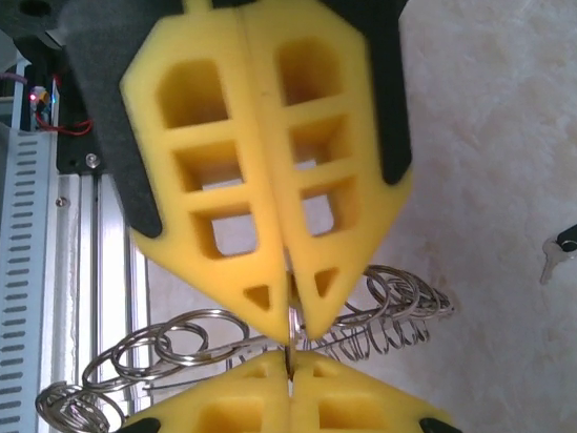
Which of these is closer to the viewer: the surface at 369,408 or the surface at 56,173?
The surface at 369,408

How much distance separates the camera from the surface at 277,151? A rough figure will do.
7 cm

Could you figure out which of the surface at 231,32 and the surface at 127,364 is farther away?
The surface at 127,364

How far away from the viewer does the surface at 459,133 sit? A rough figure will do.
47 cm

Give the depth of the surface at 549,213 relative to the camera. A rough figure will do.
45 cm

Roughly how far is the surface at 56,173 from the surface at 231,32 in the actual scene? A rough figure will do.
40 cm

